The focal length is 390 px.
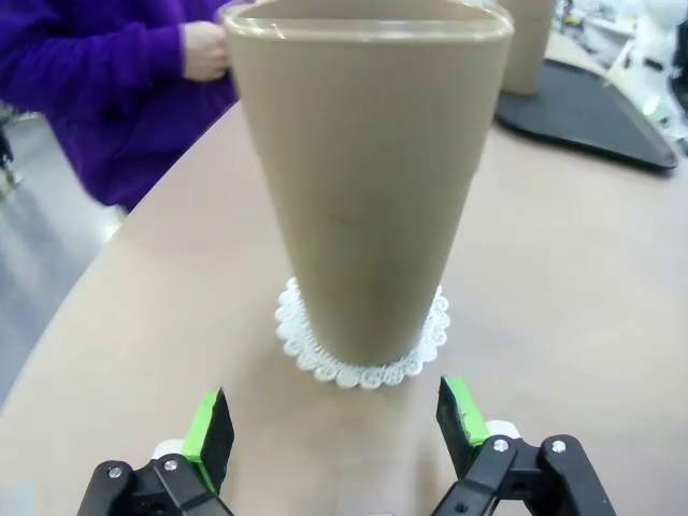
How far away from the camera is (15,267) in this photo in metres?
1.575

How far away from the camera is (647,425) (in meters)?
0.157

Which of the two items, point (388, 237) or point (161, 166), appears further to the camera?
point (161, 166)

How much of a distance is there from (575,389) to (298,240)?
168 mm

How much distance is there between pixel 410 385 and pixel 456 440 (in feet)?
0.253

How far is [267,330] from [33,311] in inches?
69.74

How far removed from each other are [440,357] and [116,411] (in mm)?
179

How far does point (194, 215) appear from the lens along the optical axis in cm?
28.6

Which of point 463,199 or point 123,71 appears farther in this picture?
point 123,71

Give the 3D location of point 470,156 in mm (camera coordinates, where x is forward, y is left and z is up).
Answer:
(113, -41, 34)

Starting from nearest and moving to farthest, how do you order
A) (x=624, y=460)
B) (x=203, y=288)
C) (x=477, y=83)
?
(x=477, y=83)
(x=624, y=460)
(x=203, y=288)

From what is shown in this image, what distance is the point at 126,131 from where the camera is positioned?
1.531ft

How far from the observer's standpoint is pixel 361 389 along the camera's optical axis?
18.9 centimetres

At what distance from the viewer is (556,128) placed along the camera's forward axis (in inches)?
14.69

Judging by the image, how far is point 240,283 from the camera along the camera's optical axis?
0.781 feet

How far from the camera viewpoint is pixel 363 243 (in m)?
0.127

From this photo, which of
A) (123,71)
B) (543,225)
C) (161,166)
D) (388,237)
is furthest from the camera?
(161,166)

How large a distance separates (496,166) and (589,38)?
2387 mm

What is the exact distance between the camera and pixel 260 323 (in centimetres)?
21.8

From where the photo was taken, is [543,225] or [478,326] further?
[543,225]

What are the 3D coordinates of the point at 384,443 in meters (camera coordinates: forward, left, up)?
(0.170, -0.022, -0.083)

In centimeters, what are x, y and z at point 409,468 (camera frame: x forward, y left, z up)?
(16.1, -3.3, -9.2)

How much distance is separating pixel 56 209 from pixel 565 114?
97.11 inches
